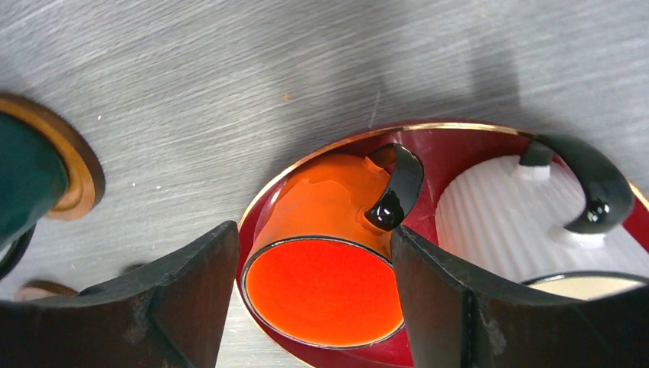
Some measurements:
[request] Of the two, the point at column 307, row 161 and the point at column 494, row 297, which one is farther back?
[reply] The point at column 307, row 161.
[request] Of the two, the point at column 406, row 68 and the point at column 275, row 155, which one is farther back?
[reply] The point at column 275, row 155.
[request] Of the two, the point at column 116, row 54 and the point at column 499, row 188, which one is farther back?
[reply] The point at column 116, row 54.
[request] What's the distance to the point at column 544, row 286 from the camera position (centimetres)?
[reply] About 12.0 centimeters.
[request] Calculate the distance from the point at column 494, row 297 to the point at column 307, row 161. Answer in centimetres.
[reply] About 14.4 centimeters.
